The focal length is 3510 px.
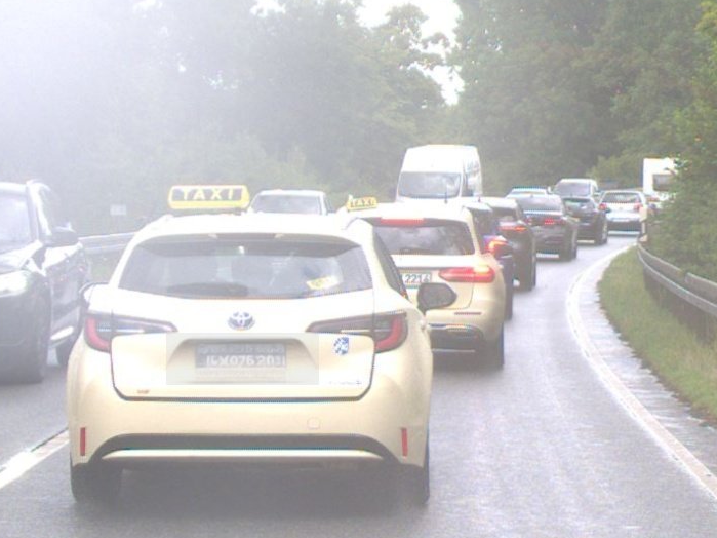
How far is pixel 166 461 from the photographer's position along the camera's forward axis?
16116 millimetres

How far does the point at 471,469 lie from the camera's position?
19.8 meters

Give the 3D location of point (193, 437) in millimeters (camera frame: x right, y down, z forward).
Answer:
(-753, 764, 16069)

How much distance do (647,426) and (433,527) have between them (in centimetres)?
749

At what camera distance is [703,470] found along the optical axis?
19.8 m

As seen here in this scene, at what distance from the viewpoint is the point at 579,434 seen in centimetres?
2261

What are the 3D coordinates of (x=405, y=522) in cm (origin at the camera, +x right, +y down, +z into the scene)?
(23, 119, 1662)

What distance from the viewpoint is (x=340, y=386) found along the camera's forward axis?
16.1 m

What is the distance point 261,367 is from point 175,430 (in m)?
0.49

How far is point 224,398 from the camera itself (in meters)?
16.1

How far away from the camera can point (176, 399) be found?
16.1 meters

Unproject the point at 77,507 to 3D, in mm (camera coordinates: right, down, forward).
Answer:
(-1333, 1123, 16701)

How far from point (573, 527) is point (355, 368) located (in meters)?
1.30

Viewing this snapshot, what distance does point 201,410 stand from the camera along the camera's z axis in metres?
16.1

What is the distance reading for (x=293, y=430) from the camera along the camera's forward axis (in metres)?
16.1
